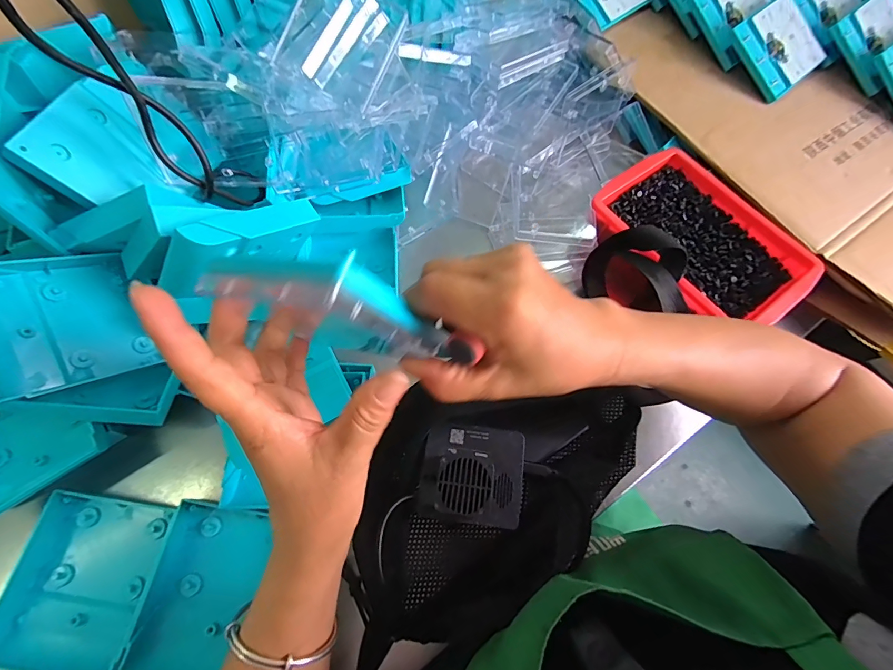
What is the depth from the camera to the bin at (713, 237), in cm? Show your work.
Opposite edges: (604, 185), (779, 321)
Real span across the view ≈ 24.5 cm
Apparent span = √((779 − 604)² + (321 − 185)²) = 222 px
Focal length ≈ 390 px
Depth = focal length × real span ÷ apparent span = 390 × 24.5 ÷ 222 = 43.0 cm
